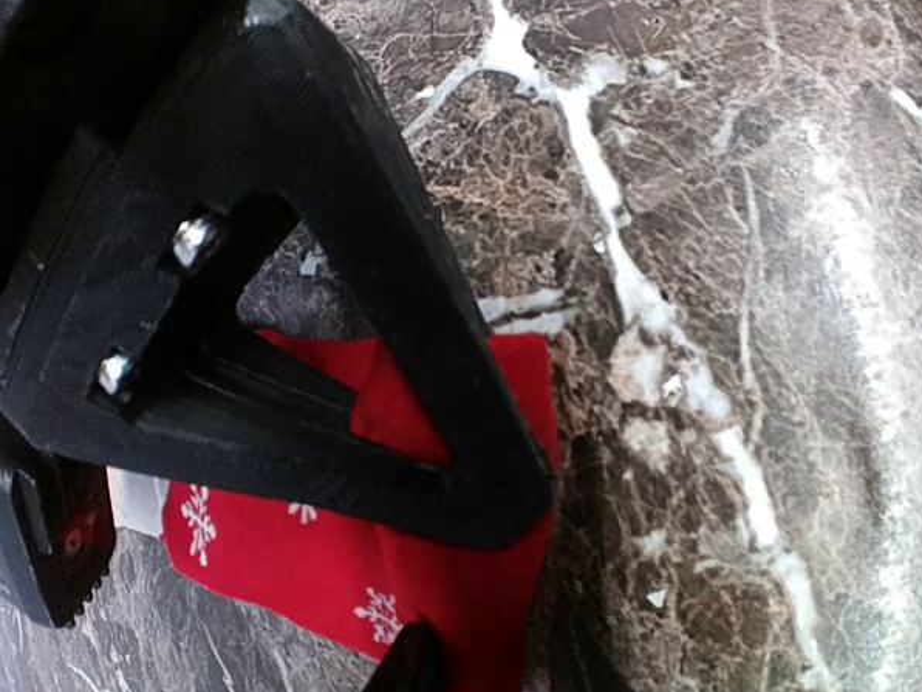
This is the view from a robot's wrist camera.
<question>How far would my fingertips travel in a straight line to get to the red snowflake sock? (in cm) Roughly is fine. Use a full sentence.</question>
<answer>Measured from the fingertips, the red snowflake sock is 4 centimeters away.</answer>
